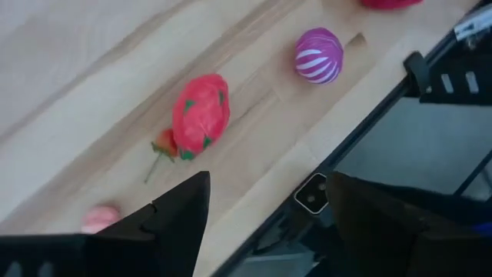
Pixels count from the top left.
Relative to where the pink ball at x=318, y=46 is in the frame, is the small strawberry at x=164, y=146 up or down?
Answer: down
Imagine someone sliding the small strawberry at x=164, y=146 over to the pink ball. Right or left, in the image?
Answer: right
